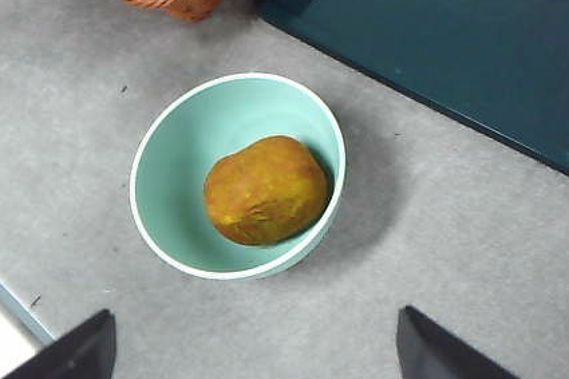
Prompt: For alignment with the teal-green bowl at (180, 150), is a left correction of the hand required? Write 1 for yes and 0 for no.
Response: 1

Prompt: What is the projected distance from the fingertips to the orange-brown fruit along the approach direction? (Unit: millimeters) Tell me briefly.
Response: Around 195 millimeters forward.

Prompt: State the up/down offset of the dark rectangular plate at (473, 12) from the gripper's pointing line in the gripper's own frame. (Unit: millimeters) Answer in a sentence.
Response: Nudge it 34 millimeters up.

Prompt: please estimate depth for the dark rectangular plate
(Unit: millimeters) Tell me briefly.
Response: Somewhere near 378 millimeters.

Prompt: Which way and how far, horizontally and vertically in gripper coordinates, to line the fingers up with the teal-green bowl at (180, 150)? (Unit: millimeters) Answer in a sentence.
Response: Go 47 millimeters to the left and 42 millimeters down.

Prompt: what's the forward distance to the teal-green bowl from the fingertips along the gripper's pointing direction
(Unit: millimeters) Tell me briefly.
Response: 246 millimeters from the fingertips.

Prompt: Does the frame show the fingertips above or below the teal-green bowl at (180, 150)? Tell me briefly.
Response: The fingertips appear below the teal-green bowl at (180, 150) in the frame.

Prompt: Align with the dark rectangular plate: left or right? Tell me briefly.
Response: Right.

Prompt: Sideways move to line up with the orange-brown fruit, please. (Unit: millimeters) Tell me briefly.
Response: Around 6 millimeters to the right.

